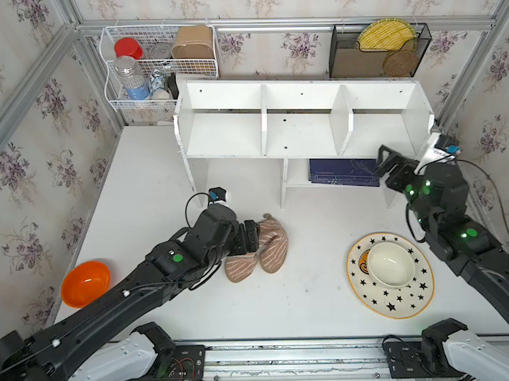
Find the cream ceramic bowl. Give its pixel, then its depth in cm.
(390, 264), 87.9 cm
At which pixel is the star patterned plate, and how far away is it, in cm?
(406, 302), 82.1 cm
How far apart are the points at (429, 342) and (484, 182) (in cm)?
61.3
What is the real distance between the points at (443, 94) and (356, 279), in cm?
74.3
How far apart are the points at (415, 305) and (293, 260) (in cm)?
31.1
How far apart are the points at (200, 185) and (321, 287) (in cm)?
47.0
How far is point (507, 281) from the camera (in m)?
0.481
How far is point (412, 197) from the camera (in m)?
0.634
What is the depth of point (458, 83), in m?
1.140
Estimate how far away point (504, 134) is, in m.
0.995
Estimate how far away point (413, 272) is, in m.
0.814
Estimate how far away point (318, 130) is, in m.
0.874
